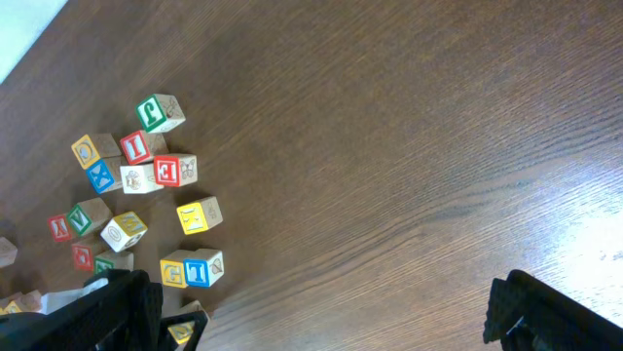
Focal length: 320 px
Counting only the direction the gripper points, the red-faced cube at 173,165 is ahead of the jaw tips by 0.223 metres.
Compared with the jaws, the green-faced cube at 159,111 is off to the left.
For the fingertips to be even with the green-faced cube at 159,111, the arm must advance 0.239 metres.
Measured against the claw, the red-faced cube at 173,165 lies left.
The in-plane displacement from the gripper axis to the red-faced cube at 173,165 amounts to 0.139 metres left and 0.053 metres down.
